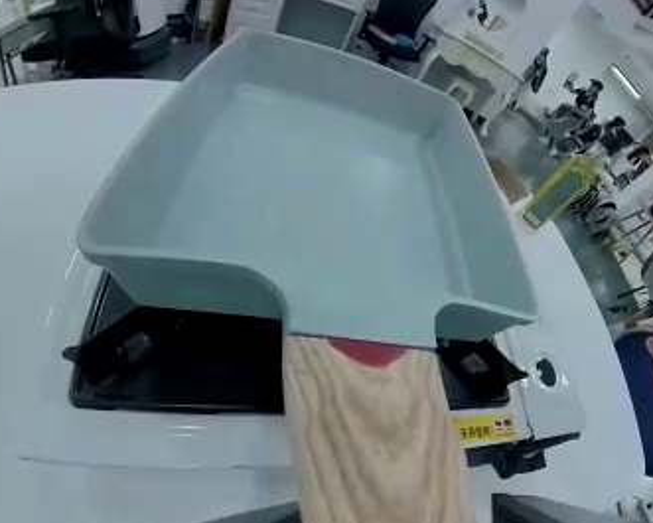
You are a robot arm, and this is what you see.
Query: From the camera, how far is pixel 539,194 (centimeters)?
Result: 42.4 centimeters, roughly.
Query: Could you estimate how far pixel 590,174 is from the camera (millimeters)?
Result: Roughly 357 millimeters from the viewpoint.
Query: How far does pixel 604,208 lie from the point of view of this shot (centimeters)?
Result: Depth: 255.2 centimeters.
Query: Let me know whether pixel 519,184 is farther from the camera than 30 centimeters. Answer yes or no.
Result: yes
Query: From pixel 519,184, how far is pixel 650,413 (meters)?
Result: That's roughly 0.741 meters.
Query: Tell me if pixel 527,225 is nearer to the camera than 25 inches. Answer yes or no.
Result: yes
